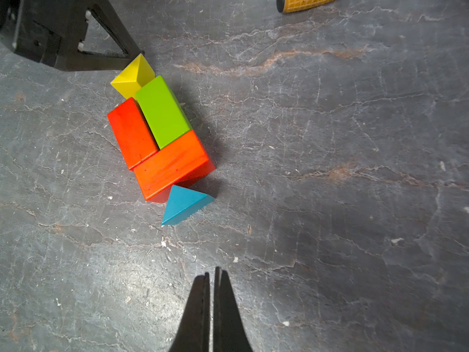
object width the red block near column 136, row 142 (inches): 1.2
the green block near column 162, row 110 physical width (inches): 1.2
